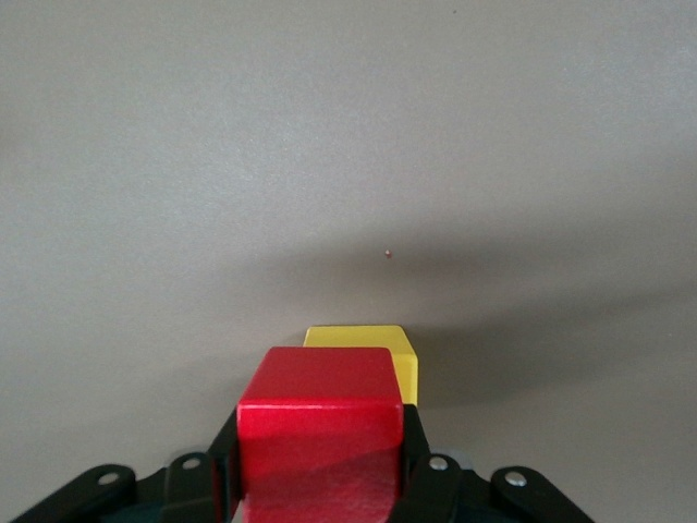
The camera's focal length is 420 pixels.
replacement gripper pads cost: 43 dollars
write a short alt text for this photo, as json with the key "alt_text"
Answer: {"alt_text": "a red block and a yellow block near black gripper parts, against a plain grey surface"}
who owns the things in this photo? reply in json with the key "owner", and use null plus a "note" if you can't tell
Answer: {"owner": null, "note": "can't tell who owns them from the photo"}
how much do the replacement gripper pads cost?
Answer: 43 dollars
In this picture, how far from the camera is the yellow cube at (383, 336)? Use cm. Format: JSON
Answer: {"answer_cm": 20.8}
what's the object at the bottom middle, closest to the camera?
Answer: a red block
